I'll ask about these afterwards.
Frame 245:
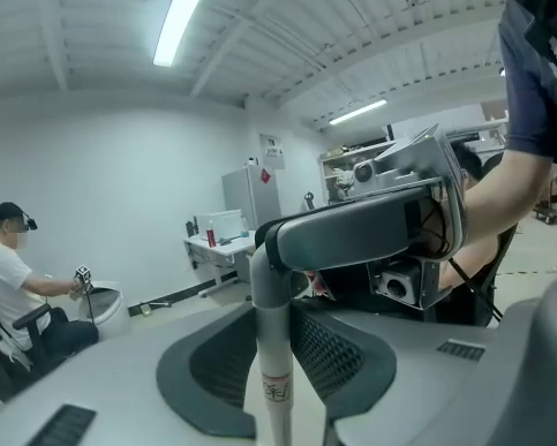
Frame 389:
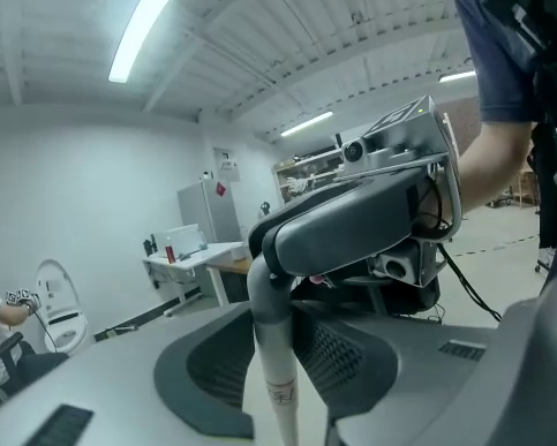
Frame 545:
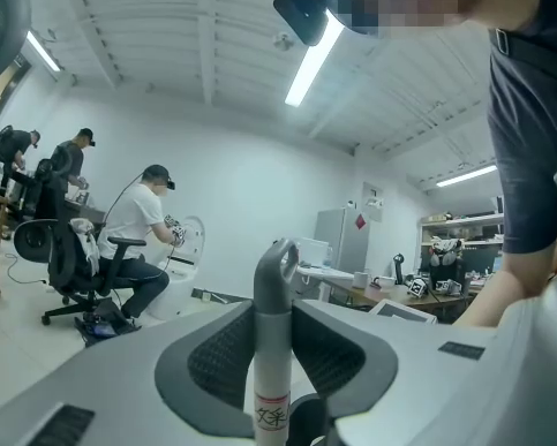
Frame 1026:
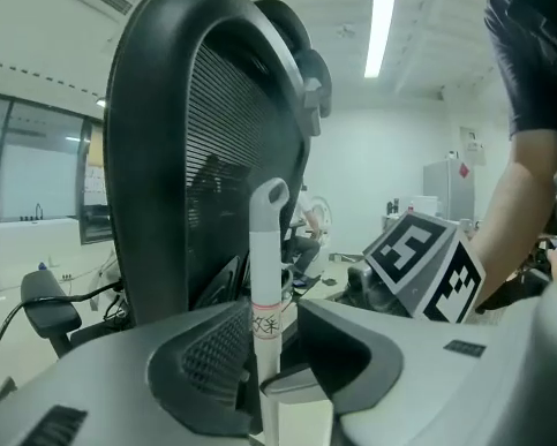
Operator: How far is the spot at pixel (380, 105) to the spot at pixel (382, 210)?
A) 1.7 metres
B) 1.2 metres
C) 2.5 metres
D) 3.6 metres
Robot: A
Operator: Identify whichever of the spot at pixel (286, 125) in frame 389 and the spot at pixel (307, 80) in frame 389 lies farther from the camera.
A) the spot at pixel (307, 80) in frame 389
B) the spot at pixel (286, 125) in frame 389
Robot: B
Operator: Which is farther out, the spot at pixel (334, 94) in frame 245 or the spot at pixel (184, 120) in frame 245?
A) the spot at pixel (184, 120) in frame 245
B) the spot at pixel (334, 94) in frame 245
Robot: B
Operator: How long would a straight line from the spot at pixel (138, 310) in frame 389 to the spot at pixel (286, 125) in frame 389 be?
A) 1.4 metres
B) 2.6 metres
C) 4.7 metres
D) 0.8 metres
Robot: C
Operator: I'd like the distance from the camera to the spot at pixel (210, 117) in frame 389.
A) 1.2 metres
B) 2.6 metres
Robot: B
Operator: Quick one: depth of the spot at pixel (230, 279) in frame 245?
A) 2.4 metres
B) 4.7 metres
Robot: A
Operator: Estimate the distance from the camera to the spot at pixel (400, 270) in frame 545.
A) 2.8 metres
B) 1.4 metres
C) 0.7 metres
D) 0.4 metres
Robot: A
